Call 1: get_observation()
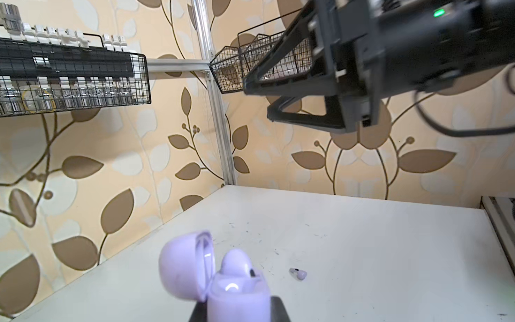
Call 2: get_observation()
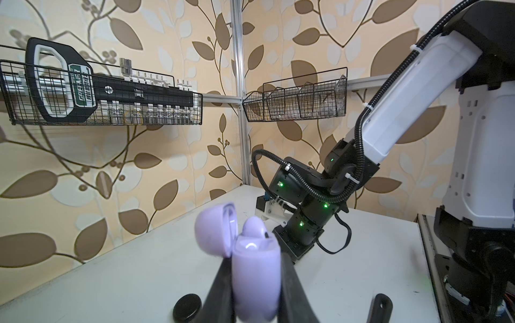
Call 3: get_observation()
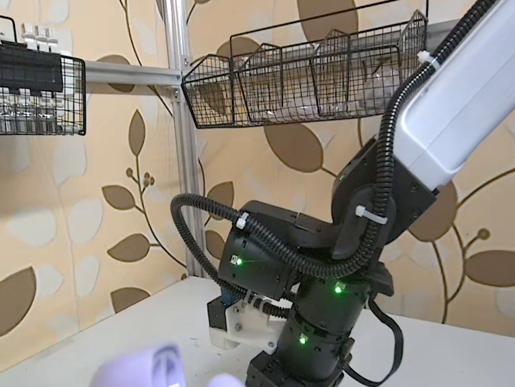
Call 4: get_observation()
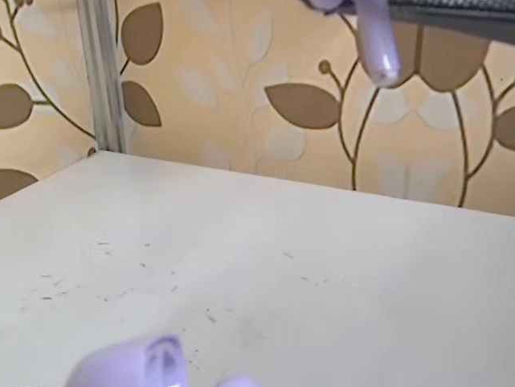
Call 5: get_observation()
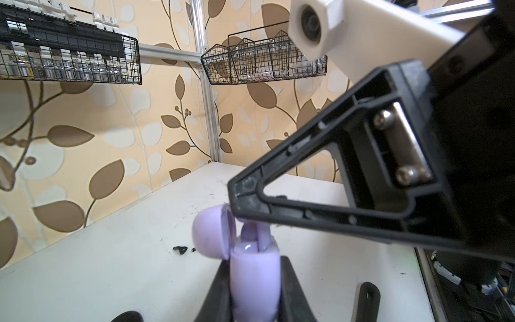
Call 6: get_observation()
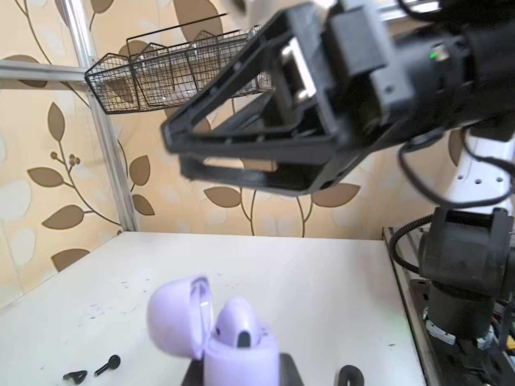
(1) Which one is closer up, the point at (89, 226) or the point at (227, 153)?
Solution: point at (227, 153)
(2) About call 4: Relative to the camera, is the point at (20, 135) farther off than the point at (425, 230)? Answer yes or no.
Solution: Yes.
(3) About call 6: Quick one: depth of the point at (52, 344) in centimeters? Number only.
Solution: 39.3
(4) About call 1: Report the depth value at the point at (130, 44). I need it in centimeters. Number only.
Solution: 61.4
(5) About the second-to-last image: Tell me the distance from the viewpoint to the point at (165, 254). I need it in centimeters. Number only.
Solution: 37.0
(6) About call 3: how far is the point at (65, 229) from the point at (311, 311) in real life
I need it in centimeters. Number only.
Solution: 52.6
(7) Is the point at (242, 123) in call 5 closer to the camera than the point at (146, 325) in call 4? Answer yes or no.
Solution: No.
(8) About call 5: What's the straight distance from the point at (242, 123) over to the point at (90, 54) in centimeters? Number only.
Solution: 51.7
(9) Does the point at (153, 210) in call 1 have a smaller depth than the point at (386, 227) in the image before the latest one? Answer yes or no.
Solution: No.
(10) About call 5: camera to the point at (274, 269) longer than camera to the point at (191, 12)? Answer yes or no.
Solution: No.
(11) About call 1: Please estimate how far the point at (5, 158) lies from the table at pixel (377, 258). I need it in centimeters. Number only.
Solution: 70.0
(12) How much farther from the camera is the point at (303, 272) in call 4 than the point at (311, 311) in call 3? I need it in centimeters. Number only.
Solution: 16.4
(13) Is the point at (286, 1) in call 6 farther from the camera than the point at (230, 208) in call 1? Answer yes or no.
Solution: No.
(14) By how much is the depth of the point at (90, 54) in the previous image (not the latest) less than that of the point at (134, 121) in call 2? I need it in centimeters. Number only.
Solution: 7.9
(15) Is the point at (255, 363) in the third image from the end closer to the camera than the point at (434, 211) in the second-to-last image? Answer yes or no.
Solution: No.
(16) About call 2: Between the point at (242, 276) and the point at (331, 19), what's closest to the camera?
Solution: point at (242, 276)
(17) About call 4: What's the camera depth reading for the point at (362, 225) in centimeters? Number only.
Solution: 57.5
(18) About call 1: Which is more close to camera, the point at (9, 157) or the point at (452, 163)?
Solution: point at (9, 157)
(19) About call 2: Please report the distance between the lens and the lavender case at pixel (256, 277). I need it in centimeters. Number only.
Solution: 6.5
